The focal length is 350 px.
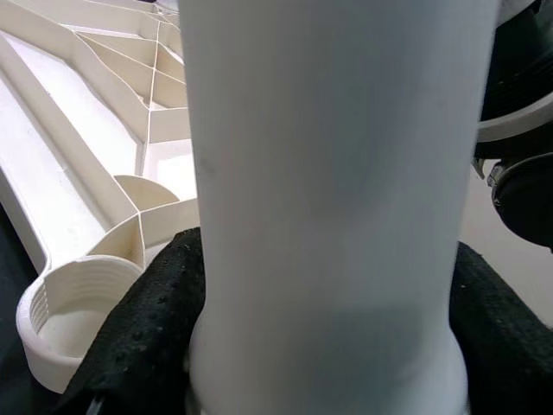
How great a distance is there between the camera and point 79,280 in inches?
6.61

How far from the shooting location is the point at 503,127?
0.584 feet

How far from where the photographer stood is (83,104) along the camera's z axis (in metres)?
0.34

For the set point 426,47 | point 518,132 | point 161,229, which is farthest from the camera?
point 161,229

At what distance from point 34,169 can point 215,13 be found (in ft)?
0.88

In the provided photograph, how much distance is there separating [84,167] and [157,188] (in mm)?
66

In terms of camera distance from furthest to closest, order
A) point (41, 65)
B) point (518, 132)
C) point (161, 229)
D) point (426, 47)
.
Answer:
1. point (41, 65)
2. point (161, 229)
3. point (518, 132)
4. point (426, 47)

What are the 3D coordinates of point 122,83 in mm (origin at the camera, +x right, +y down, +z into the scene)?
(-156, -117, 340)

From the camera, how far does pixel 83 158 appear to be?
0.26 meters

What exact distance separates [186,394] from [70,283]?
5.24 inches

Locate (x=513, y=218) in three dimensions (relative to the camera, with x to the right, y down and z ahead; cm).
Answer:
(13.4, 0.8, 20.4)

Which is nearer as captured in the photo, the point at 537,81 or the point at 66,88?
the point at 537,81

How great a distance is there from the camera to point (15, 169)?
0.25m

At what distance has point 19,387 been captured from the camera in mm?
158

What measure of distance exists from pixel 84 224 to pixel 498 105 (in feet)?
0.85

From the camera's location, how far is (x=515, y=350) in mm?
55

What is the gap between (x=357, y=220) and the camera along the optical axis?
57 mm

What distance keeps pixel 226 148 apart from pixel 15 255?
20.9cm

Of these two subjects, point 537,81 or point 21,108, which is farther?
point 21,108

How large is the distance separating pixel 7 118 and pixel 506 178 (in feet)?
1.19

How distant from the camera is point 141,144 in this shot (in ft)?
1.06

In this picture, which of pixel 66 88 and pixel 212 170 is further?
pixel 66 88

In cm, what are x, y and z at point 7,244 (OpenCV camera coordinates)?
(-16.3, 2.4, 20.6)
